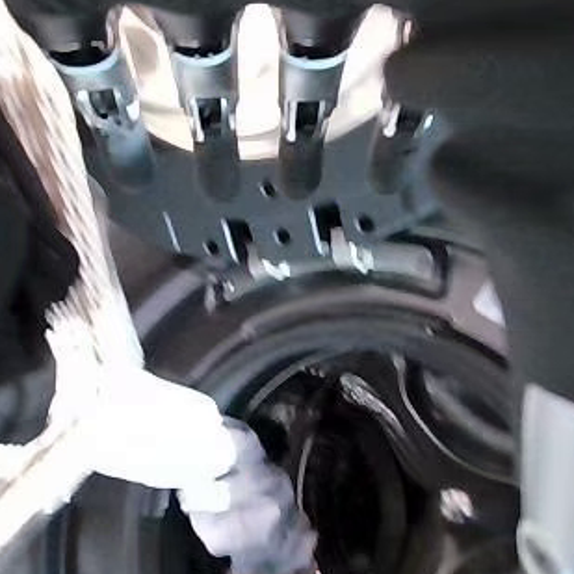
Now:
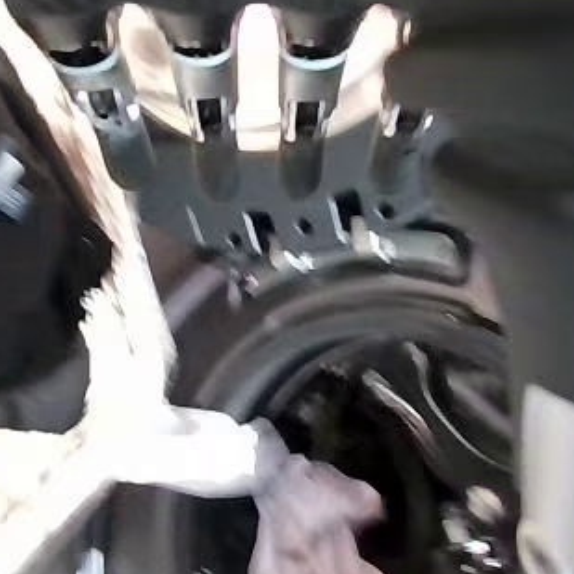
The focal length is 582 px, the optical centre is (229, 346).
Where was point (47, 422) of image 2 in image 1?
[6, 434]
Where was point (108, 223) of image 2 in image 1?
[77, 233]
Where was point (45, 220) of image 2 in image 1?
[5, 232]
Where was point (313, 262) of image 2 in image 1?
[291, 271]
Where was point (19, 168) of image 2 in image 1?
out of view
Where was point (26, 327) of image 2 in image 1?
out of view
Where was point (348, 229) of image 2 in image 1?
[327, 240]
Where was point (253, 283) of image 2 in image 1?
[230, 289]
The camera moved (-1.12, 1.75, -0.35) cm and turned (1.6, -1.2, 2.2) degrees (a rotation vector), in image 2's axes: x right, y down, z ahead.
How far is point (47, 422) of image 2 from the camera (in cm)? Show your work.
Same point in image 1: (6, 434)
Lens distortion: small
Corrected for the turn = (6, 434) rotated by (-1.6, 1.2, -2.2) degrees = (23, 458)
Shift in y = 458 - 422 = 36 px
Pixels from centre = 458 - 346 = 112 px
Depth = (focal length * move down - pixels from centre * move ahead) / shift = (582 * 1.75 - 112 * (-0.35)) / 36 = (1018.5 - (-39.2)) / 36 = 1057.7 / 36 = 29.4 cm
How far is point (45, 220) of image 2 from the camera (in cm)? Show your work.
Same point in image 1: (5, 232)
Lens distortion: small
Corrected for the turn = (5, 232) rotated by (-1.6, 1.2, -2.2) degrees = (16, 258)
Shift in y = 258 - 220 = 38 px
Pixels from centre = 258 - 346 = -88 px
Depth = (focal length * move down - pixels from centre * move ahead) / shift = (582 * 1.75 - (-88) * (-0.35)) / 38 = (1018.5 - 30.8) / 38 = 987.7 / 38 = 26.0 cm
